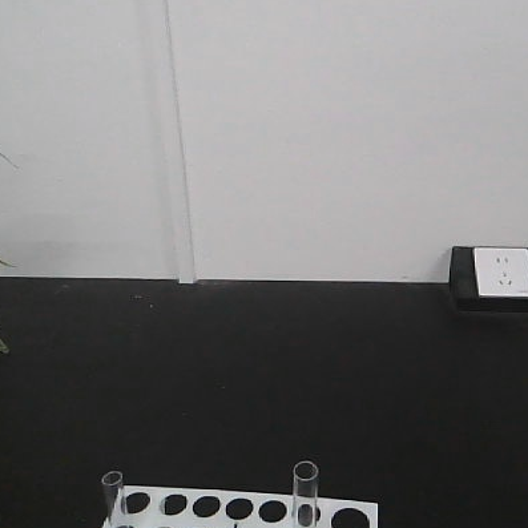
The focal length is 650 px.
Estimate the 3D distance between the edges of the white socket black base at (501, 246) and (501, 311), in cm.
10.5
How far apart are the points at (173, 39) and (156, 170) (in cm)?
20.2
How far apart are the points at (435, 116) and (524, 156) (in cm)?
15.0
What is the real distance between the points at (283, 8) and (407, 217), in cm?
36.3
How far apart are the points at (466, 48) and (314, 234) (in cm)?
36.4
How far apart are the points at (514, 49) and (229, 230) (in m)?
0.51
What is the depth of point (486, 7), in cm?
90.6
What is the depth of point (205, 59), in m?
0.94
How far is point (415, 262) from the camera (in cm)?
107.0
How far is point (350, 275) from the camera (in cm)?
108.3
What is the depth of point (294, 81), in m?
0.95
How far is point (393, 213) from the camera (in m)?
1.03
